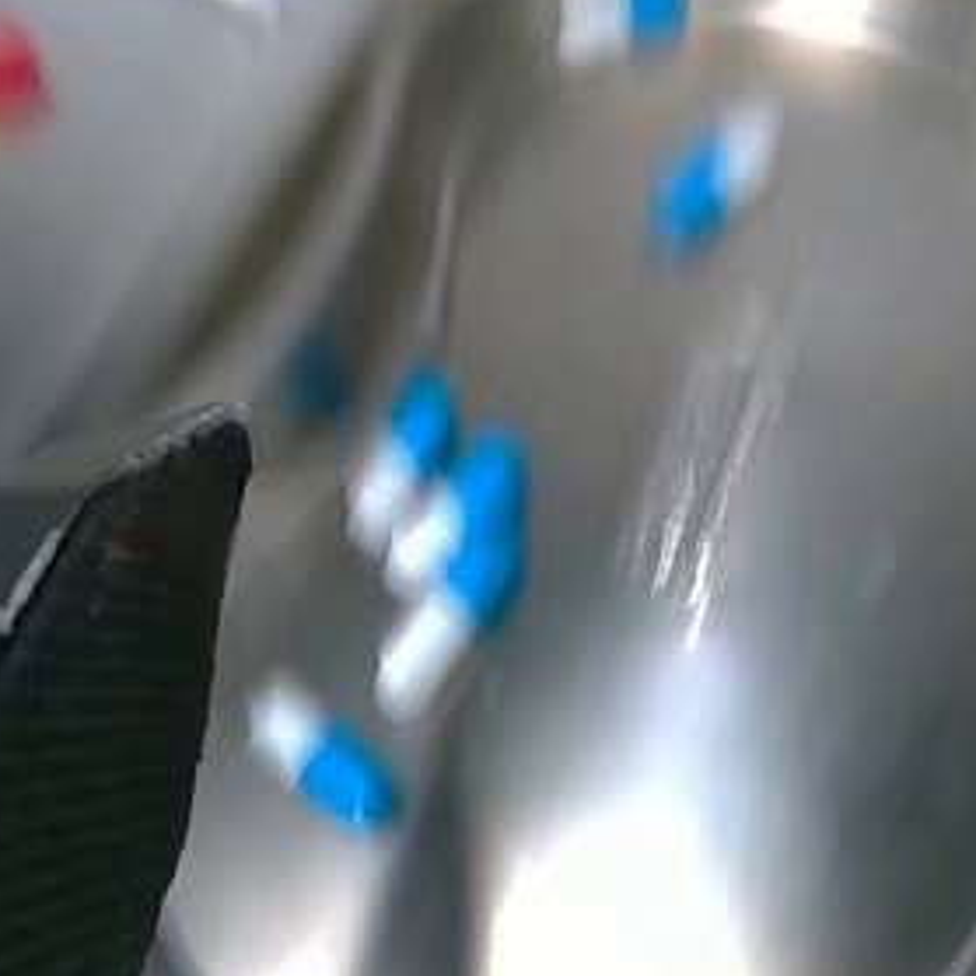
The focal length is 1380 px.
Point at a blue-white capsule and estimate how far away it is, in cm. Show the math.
Location: (418, 435)
Opposite edges: (361, 544), (447, 380)
Apparent size = sqrt((447 - 361)^2 + (544 - 380)^2) = 185 px
Real size ≈ 2.4 cm
Distance = focal length * real size / apparent size = 1380 * 2.4 / 185 = 17.9 cm
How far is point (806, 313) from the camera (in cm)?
18.6
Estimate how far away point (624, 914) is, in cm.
14.4
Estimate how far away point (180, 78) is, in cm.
21.7
